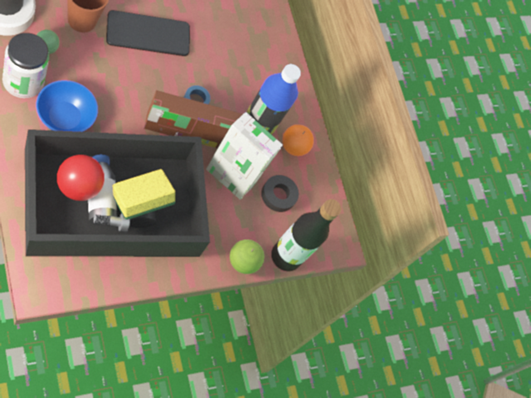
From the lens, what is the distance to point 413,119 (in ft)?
10.074

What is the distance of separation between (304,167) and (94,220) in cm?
44.1

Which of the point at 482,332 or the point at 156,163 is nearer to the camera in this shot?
the point at 156,163

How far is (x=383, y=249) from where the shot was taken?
72.46 inches

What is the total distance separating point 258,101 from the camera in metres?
1.690

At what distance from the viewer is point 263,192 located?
1.729 metres

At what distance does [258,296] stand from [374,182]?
775mm

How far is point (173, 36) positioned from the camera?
1.811 m

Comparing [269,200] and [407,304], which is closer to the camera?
[269,200]

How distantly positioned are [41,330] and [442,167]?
137.8 cm

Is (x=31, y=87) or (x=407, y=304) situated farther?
(x=407, y=304)

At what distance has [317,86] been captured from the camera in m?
2.035

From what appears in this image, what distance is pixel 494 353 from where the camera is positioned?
110.81 inches

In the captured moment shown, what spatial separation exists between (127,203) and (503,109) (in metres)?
1.984

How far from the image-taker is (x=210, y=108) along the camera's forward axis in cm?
168.3

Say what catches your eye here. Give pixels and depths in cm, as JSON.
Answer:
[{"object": "jar", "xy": [25, 65], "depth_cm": 157.3}, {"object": "box", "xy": [243, 155], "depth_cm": 161.2}]

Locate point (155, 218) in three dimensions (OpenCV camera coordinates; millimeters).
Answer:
(-195, 35, 1654)

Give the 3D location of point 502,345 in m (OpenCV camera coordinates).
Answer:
(0.719, 0.445, 2.834)
